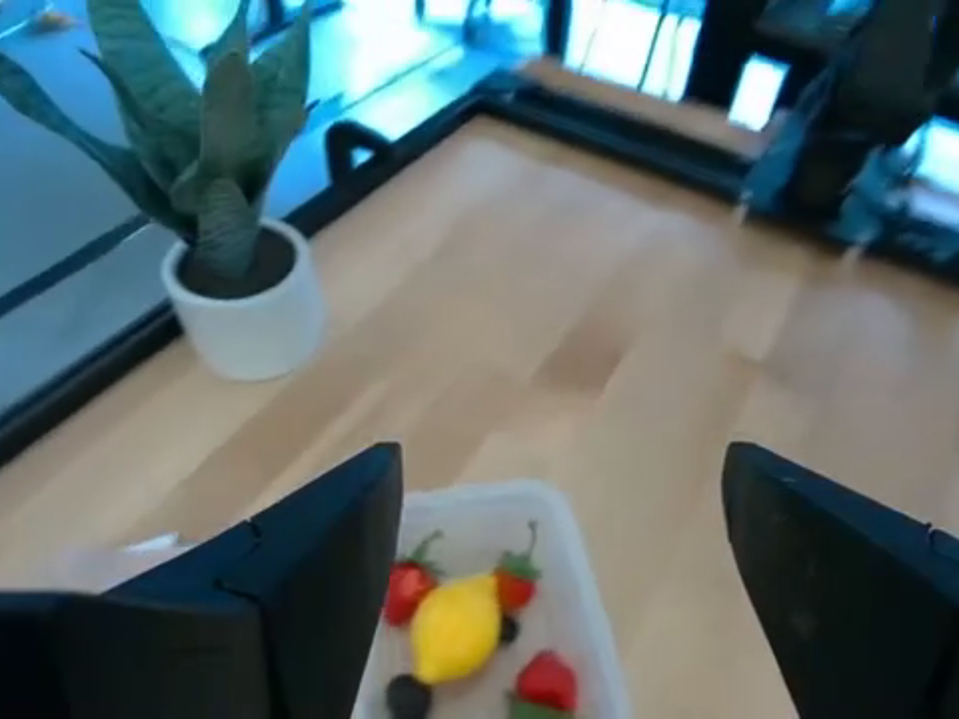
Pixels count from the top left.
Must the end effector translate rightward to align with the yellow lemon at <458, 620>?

No.

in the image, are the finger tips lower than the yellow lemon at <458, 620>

No.

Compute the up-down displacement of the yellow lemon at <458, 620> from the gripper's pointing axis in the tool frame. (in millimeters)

175 mm down.

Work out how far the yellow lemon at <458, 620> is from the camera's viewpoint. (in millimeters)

325 mm.

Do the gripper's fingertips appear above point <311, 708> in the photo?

Yes.

